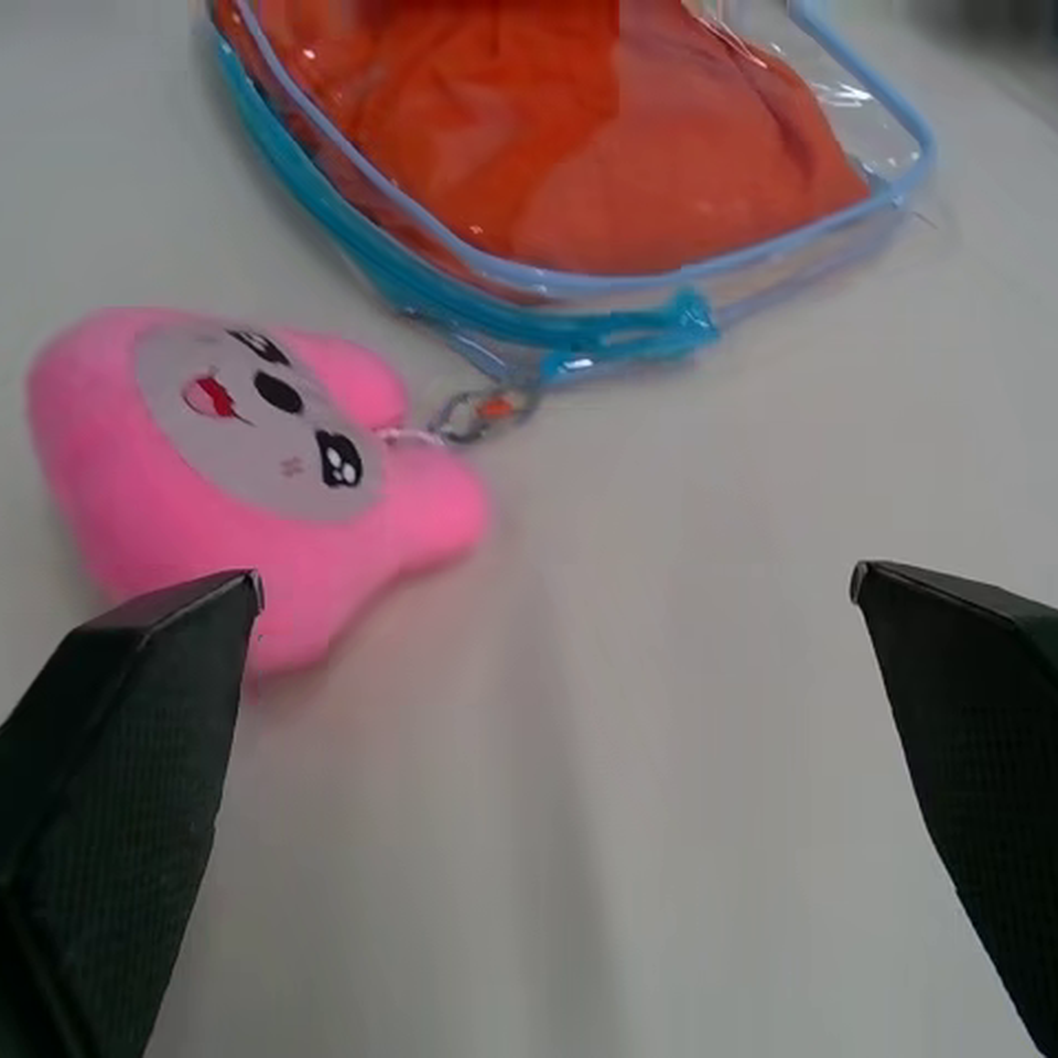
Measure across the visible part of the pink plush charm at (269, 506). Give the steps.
True size ≈ 8.3 cm
Opposite edges: (127, 308), (350, 618)
Size in pixels = √((350 − 127)² + (618 − 308)²) = 382 px
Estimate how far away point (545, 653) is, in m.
0.218
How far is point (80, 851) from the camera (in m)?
0.060
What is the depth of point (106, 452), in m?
0.164
